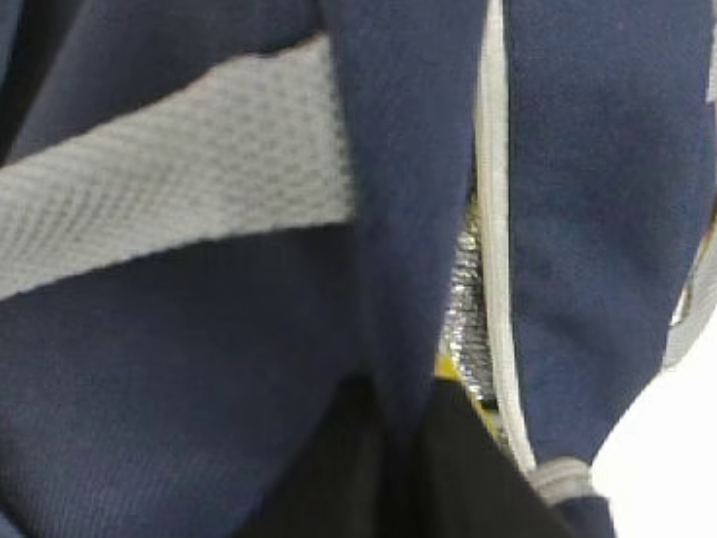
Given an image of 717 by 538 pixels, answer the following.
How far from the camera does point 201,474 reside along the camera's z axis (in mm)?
140

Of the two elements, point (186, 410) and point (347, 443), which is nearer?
point (347, 443)

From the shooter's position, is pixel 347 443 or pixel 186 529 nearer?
pixel 347 443

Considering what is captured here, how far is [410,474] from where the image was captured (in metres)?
0.10

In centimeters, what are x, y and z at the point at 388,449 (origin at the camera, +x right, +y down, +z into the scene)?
(0.3, 1.9, 10.4)

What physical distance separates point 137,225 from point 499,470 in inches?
1.94

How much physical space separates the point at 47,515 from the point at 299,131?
0.08 metres

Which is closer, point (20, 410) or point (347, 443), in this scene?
point (347, 443)

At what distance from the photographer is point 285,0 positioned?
0.359 ft

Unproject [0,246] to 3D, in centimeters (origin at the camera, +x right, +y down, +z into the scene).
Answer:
(-4.1, -0.3, 11.3)

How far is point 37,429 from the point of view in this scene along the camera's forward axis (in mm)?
145

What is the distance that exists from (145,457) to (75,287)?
2.7cm

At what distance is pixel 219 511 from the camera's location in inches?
5.59

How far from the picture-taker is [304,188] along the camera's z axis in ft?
0.35

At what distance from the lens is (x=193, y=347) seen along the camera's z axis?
0.443 feet

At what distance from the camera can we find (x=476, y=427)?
103 millimetres

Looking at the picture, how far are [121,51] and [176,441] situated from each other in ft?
0.18

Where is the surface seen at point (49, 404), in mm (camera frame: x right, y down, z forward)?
(-45, 20, 143)

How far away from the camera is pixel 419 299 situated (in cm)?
11.1
